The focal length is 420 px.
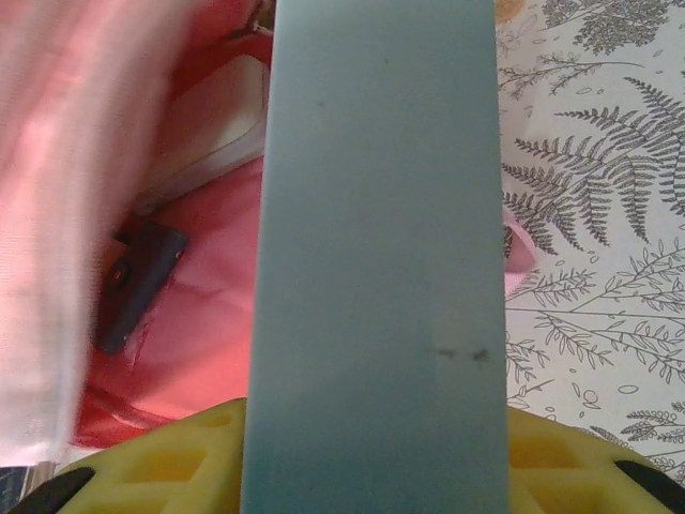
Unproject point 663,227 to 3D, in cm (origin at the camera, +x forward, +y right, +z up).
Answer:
(21.7, 16.7, 1.5)

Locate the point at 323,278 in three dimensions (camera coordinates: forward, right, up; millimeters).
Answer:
(61, -3, -3)

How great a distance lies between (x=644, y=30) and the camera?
26.5 centimetres

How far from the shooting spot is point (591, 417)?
0.200 meters

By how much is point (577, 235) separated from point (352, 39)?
21.3 centimetres

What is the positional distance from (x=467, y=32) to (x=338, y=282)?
0.047 m

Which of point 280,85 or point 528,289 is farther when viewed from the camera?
point 528,289

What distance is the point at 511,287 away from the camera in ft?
0.773

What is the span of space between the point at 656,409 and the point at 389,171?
203mm

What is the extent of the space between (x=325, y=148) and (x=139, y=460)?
0.189 ft

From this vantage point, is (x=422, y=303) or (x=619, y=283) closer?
(x=422, y=303)

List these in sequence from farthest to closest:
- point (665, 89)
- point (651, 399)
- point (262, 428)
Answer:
point (665, 89)
point (651, 399)
point (262, 428)

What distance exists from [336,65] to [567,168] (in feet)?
0.761

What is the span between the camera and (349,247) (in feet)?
0.203

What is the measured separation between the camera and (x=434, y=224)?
0.203ft

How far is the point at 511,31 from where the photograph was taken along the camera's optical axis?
316 millimetres

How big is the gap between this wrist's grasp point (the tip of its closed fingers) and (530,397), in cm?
15.9

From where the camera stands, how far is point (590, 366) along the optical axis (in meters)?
0.209

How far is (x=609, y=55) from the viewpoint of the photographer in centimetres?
27.0

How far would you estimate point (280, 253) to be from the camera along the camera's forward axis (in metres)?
0.062

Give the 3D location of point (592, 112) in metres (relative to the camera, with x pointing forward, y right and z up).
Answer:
(0.260, 0.155, 0.090)

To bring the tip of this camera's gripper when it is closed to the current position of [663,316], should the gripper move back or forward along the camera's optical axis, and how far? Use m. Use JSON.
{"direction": "forward", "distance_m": 0.109}

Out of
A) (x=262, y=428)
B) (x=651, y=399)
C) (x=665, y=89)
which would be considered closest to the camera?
(x=262, y=428)

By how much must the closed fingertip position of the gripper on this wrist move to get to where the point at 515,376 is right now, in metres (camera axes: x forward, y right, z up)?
(0.129, 0.090, -0.028)

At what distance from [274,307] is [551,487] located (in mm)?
46

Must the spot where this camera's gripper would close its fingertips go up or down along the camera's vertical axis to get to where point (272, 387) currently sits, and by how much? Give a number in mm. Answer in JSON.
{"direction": "up", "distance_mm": 17}
